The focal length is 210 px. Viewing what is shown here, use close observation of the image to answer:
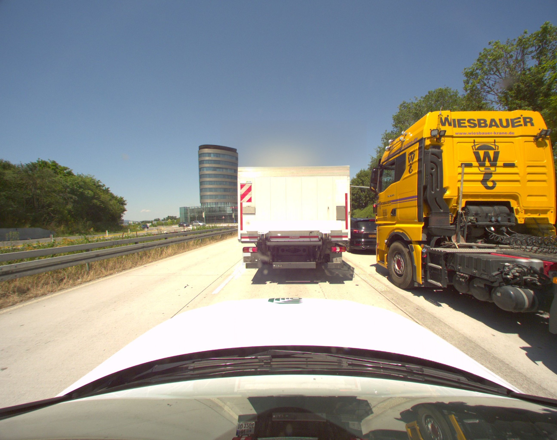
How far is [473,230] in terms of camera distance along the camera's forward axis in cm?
414

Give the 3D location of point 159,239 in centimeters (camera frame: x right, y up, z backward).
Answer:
(-589, -97, -997)

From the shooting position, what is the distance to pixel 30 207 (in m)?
22.4

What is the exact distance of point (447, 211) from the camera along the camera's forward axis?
13.4 ft

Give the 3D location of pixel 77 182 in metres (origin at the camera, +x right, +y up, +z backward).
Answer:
(-28.19, 4.85, -28.64)

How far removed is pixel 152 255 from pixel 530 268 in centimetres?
1031

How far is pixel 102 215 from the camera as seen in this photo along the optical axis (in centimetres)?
3984

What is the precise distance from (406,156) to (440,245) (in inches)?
76.5

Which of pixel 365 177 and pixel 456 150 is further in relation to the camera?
pixel 365 177

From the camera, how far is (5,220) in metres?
19.8

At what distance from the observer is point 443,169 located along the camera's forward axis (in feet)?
13.1

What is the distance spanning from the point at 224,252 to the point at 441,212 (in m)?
8.54

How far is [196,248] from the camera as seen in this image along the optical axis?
11.7m

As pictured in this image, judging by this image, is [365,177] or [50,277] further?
[365,177]

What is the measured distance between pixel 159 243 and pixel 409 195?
973cm

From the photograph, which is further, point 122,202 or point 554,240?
point 122,202

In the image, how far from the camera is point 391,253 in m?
4.97

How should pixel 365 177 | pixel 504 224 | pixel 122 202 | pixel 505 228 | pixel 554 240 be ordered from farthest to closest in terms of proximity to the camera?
pixel 122 202 > pixel 365 177 > pixel 505 228 > pixel 504 224 > pixel 554 240

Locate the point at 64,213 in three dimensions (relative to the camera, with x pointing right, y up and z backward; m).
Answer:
(-28.64, 0.66, -27.35)

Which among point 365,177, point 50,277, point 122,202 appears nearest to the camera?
point 50,277

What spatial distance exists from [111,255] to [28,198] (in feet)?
98.7

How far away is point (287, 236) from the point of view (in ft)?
15.6

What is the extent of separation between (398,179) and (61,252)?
8.64 meters
